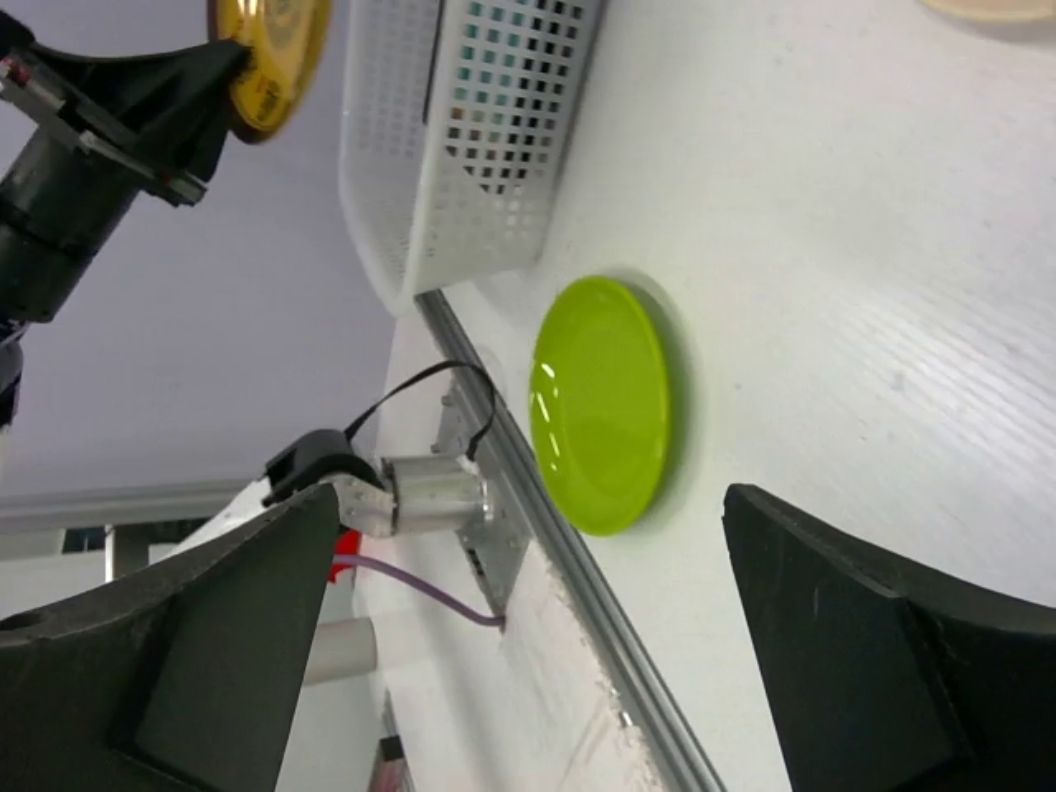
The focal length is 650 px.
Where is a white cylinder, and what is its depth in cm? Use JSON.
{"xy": [342, 644], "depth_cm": 92.2}
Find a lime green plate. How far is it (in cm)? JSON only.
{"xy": [599, 367], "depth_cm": 38.5}
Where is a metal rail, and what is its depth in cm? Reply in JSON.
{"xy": [647, 700], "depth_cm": 35.8}
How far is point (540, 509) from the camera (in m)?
0.47
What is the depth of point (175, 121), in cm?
35.4
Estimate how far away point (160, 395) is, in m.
0.73
